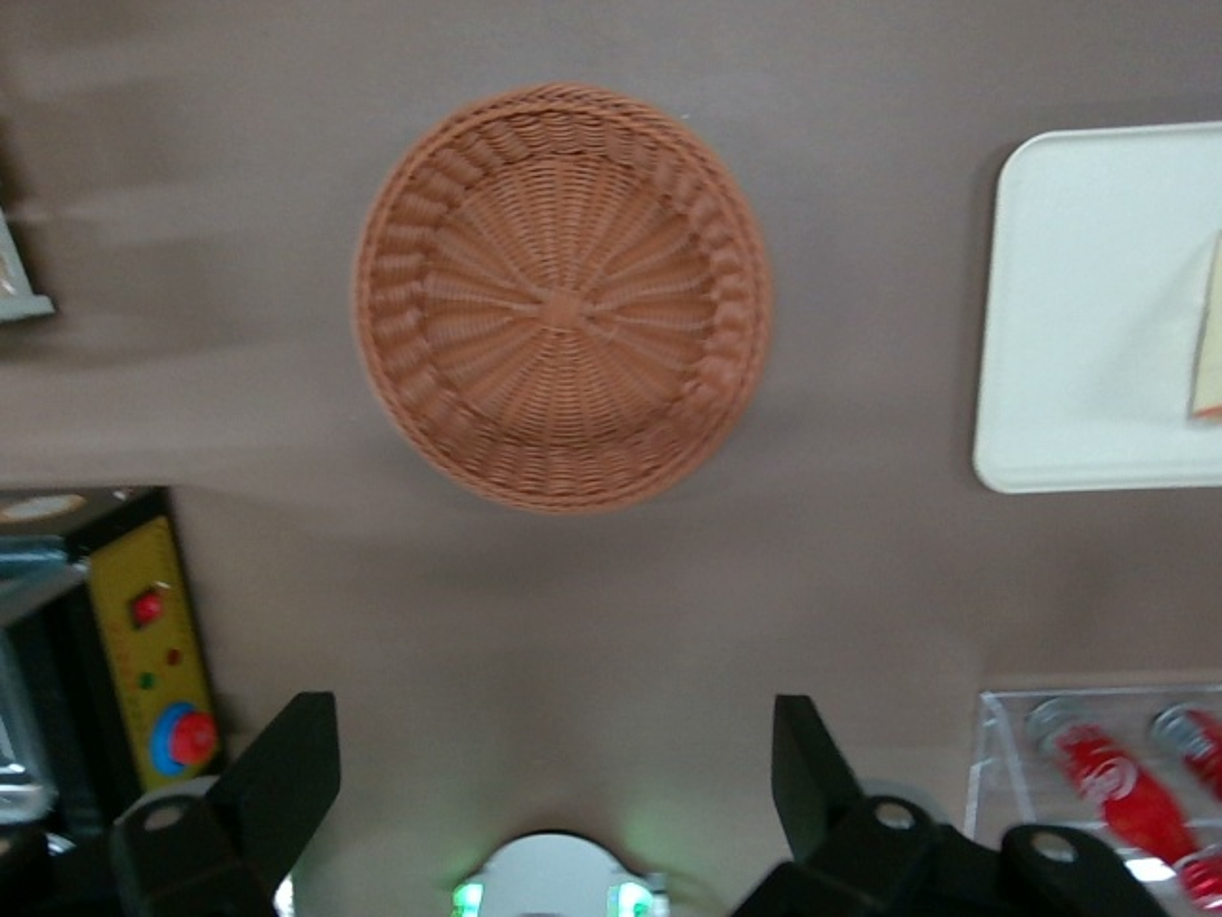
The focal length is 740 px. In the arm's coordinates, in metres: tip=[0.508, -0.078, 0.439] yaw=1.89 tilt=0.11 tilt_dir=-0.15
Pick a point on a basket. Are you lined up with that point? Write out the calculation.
Basket: at (566, 287)
Going straight down, the gripper lands at: (622, 394)
Offset right in the image ≈ -0.042 m
Offset up in the image ≈ 0.081 m
Image right, in the arm's axes = (cos(yaw), sin(yaw)) = (cos(1.89), sin(1.89)) = (-0.314, 0.949)
Image up, in the arm's axes = (-sin(yaw), cos(yaw)) = (-0.949, -0.314)
Move = offset right × image right + offset up × image up = -0.042 × (-0.314, 0.949) + 0.081 × (-0.949, -0.314) = (-0.064, -0.065) m
New position = tip + move = (0.508, -0.078) + (-0.064, -0.065) = (0.444, -0.143) m
Length of the move = √((-0.064)² + (-0.065)²) = 0.091 m
Lined up (within 0.02 m)? 0.091 ≥ 0.02, so no
